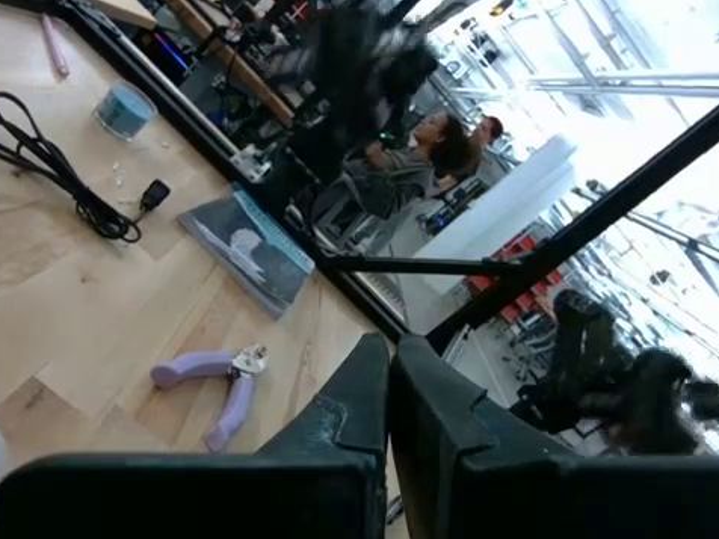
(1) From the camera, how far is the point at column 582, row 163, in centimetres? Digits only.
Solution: 402.7
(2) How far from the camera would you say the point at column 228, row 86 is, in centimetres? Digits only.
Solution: 206.7
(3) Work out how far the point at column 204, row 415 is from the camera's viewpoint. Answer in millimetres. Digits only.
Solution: 332
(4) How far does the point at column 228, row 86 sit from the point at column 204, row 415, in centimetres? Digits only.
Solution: 199.6
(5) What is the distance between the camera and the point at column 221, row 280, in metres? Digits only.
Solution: 0.486
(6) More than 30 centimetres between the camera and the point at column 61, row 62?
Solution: Yep.
